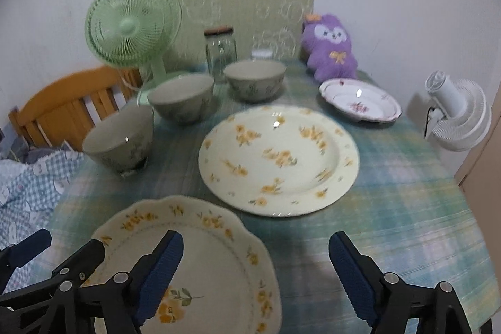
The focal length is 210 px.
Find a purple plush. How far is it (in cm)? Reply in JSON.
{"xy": [325, 38], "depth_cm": 43.3}
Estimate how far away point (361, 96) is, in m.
0.42
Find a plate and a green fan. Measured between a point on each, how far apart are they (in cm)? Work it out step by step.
Plate: pixel (279, 160), depth ≈ 29.1 cm
Green fan: pixel (132, 20), depth ≈ 27.3 cm
Gap across the image ≈ 37.9 cm
Depth gap = 29.1 − 27.3 = 1.8 cm
Total distance = √(gap across the image² + depth gap²) = √(37.9² + 1.8²) = 37.9 cm
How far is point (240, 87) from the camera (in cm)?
36.4
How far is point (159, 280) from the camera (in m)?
0.08
